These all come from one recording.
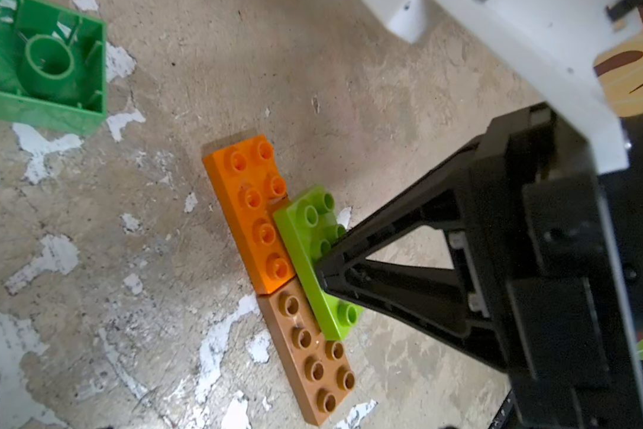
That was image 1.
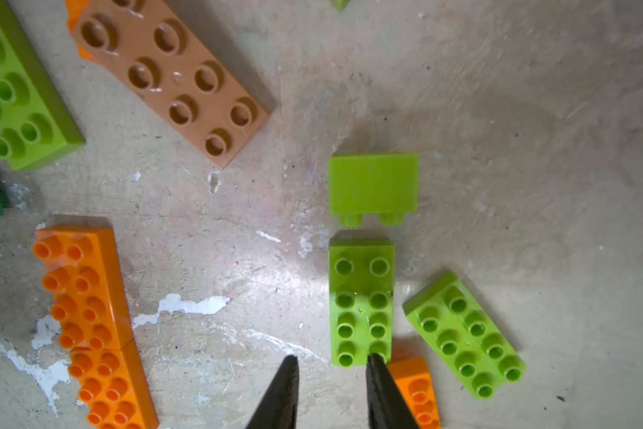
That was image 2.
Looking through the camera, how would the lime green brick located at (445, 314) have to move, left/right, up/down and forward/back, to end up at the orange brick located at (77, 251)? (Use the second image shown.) 18.3 centimeters left, 2.9 centimeters up, 0.1 centimeters back
